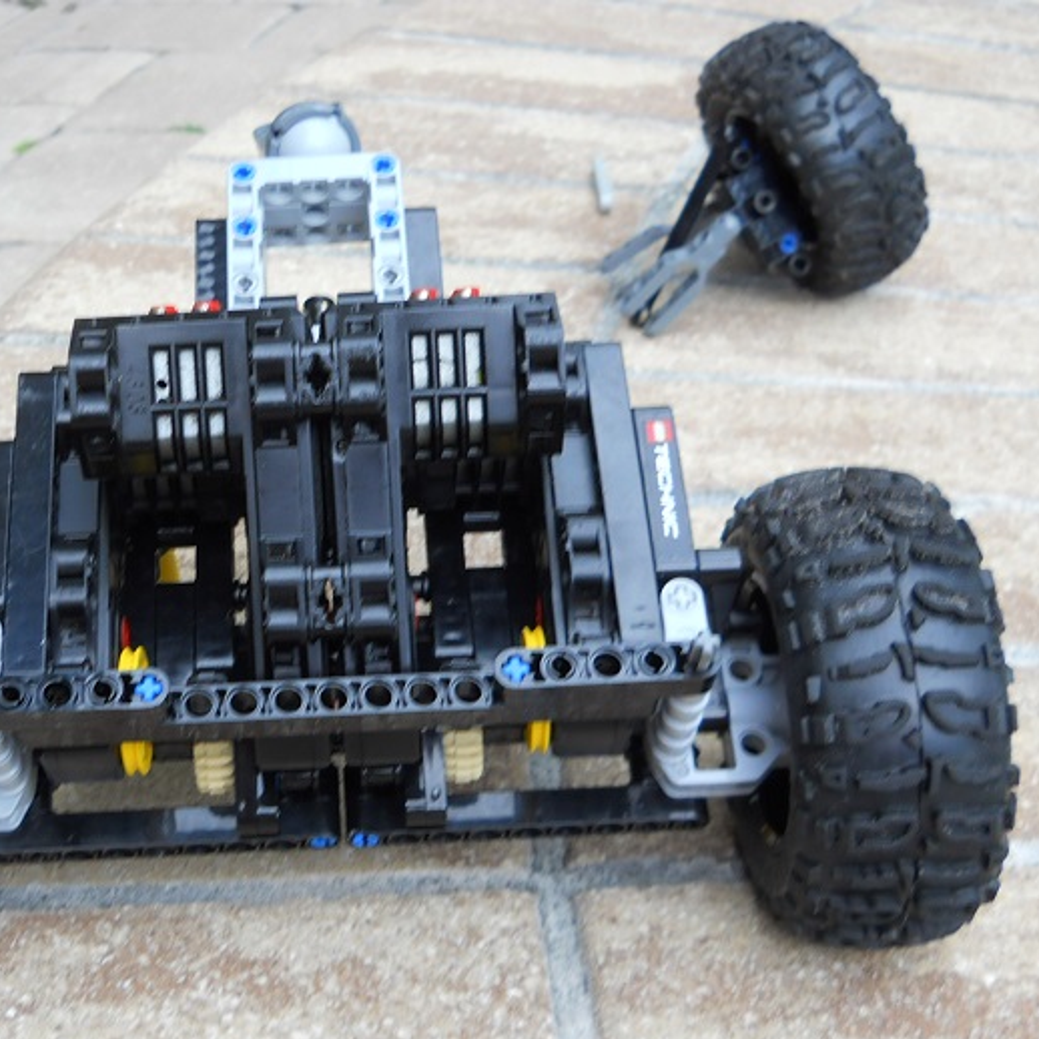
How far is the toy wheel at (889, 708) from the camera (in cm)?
34.2
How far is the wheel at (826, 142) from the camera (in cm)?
58.1
